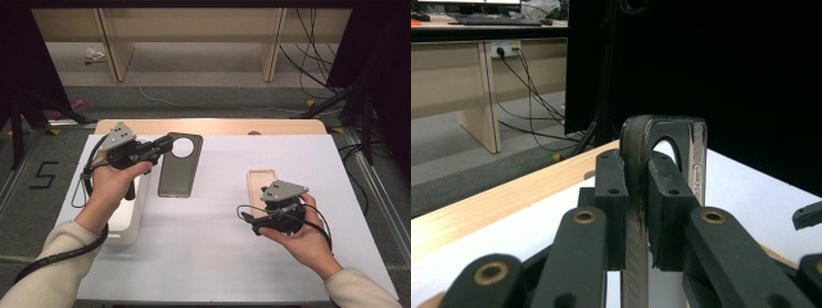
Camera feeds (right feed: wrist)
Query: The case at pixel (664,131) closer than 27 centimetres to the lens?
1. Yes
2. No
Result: 1.
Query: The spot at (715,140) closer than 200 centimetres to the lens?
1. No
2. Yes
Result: 2.
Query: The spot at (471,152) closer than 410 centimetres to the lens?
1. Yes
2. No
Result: 1.
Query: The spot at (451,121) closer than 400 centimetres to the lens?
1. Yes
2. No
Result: 1.
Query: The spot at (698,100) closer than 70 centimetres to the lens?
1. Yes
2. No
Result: 2.
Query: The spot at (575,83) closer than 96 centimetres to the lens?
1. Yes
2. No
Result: 2.
